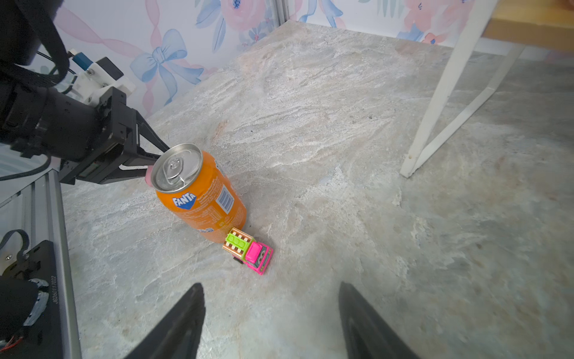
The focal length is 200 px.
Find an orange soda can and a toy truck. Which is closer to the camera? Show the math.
Orange soda can: pixel (194, 190), depth ~ 17.9 cm
Toy truck: pixel (250, 252), depth ~ 21.8 cm
Comparison: 17.9 < 21.8
Closer: orange soda can
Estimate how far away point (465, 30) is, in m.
0.14
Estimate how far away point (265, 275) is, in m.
0.23
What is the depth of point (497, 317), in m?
0.17
